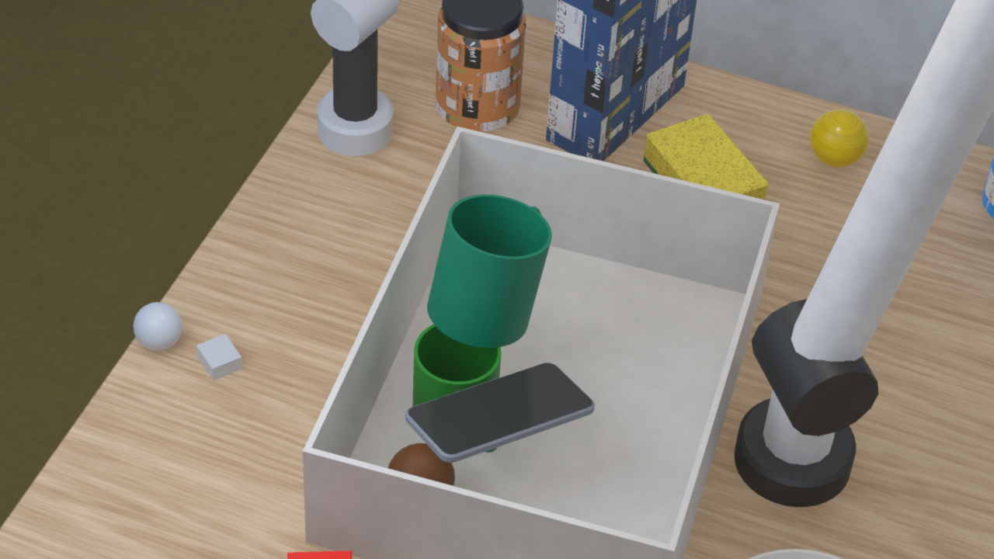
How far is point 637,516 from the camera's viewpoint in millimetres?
1775

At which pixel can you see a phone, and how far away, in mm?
(498, 411), 1728 mm

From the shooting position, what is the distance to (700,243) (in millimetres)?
1931

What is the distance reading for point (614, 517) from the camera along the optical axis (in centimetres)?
177.4

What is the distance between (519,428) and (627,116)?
0.470 m

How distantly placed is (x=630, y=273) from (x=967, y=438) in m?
0.342

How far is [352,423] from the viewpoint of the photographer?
178.3cm

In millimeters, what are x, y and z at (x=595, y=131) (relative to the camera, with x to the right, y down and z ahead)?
(95, -143, 2041)

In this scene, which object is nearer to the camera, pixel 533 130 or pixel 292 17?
pixel 533 130

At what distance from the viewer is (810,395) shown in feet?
5.538

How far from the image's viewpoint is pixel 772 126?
212.5cm

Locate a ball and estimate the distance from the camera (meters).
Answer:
(158, 326), 1.852 meters

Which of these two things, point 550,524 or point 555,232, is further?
point 555,232

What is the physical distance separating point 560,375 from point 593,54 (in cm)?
35.7

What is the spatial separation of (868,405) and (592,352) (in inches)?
11.09

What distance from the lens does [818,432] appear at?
68.06 inches

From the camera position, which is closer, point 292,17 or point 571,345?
point 571,345

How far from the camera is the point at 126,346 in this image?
2.901 metres

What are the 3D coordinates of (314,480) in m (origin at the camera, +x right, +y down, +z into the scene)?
(-0.145, 0.159, 1.681)
